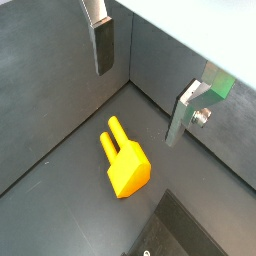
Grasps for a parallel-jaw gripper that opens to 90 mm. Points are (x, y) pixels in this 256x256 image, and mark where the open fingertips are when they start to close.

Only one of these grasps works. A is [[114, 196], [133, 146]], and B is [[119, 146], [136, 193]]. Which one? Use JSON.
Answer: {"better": "B", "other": "slips"}

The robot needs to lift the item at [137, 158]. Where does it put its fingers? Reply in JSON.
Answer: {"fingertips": [[117, 146], [145, 187]]}

